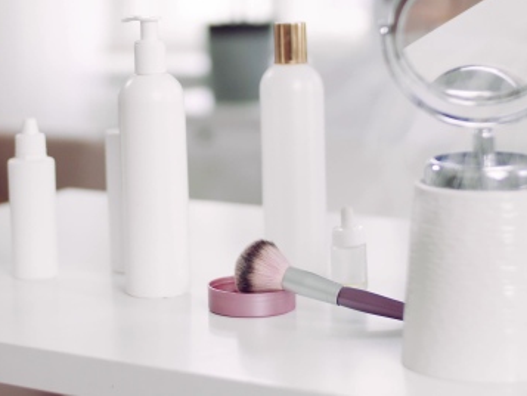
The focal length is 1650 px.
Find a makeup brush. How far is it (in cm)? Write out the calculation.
Pixel: (304, 282)
Endpoints: (238, 262), (403, 313)
Span in the image = √((403 − 238)² + (313 − 262)²) = 173 px
True span ≈ 13.5 cm
Distance = focal length × true span ÷ span in the image = 1650 × 13.5 ÷ 173 = 128.8 cm
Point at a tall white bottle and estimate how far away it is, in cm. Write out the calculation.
Pixel: (154, 173)
Endpoints: (148, 19), (157, 294)
Span in the image = √((157 − 148)² + (294 − 19)²) = 275 px
True span ≈ 22.5 cm
Distance = focal length × true span ÷ span in the image = 1650 × 22.5 ÷ 275 = 135.0 cm
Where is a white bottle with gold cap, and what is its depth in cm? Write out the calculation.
Pixel: (293, 152)
Endpoints: (287, 25), (304, 268)
Span in the image = √((304 − 287)² + (268 − 25)²) = 244 px
True span ≈ 20.5 cm
Distance = focal length × true span ÷ span in the image = 1650 × 20.5 ÷ 244 = 138.6 cm
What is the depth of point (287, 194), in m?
1.395
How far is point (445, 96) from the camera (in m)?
1.179
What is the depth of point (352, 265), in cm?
137.5
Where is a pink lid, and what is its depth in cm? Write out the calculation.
Pixel: (247, 302)
Endpoints: (208, 296), (295, 306)
Span in the image = √((295 − 208)² + (306 − 296)²) = 88 px
True span ≈ 6.9 cm
Distance = focal length × true span ÷ span in the image = 1650 × 6.9 ÷ 88 = 129.4 cm
